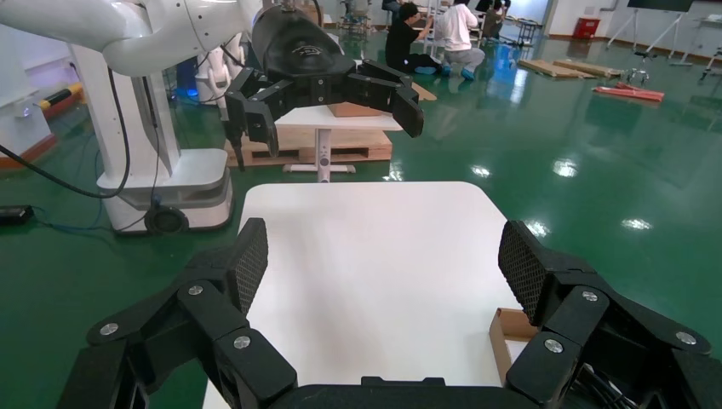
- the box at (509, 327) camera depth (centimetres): 54.1
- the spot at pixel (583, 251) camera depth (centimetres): 192.7
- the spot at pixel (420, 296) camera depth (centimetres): 61.5
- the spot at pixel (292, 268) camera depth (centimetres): 67.2
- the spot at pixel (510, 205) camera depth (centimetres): 228.5
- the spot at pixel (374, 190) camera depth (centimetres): 88.8
